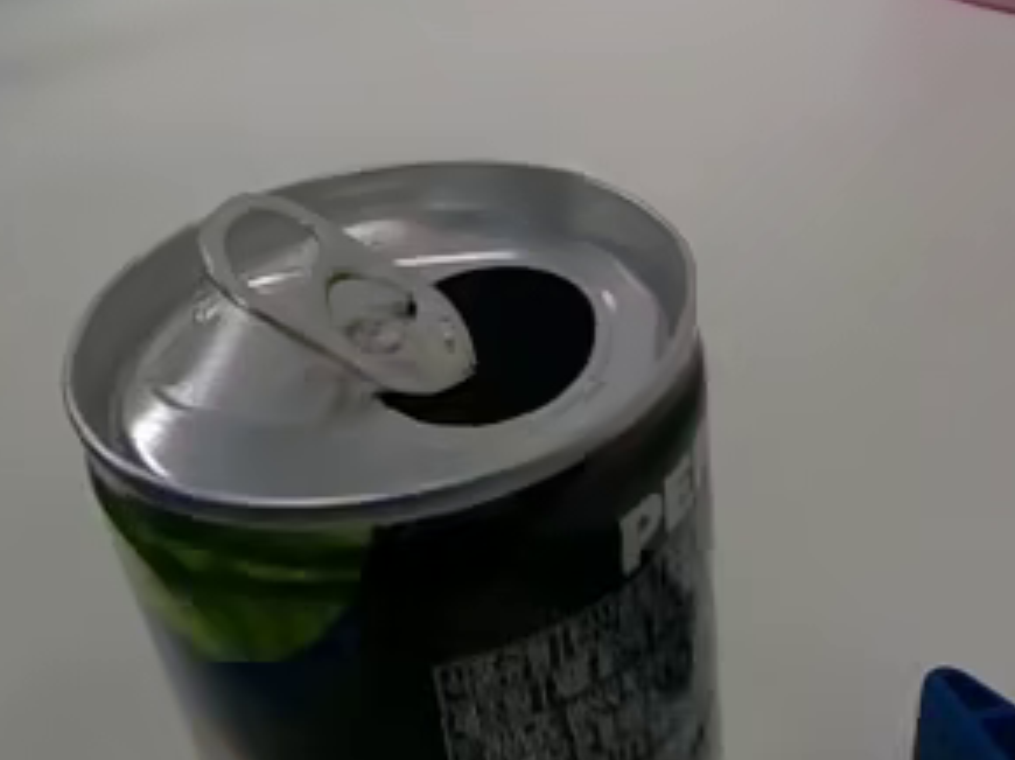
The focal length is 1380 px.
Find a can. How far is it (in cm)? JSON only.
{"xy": [435, 747], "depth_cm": 10.3}
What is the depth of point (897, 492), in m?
0.240
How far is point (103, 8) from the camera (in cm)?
55.6
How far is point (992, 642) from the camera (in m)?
0.208
